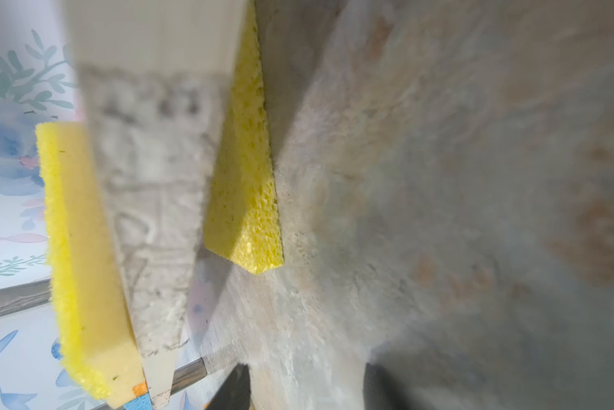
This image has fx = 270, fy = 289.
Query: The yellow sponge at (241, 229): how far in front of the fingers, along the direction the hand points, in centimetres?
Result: 5.3
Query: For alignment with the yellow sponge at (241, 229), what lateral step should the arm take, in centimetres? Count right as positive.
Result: -2.9
